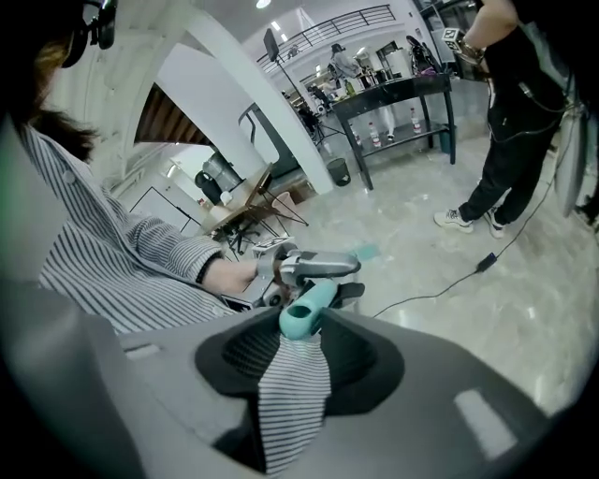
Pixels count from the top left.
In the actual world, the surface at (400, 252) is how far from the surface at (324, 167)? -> around 121.0 cm
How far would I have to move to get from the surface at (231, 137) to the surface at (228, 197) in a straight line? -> around 121.7 cm
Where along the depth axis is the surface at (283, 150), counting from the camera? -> around 173.4 cm
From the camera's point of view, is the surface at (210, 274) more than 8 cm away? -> yes
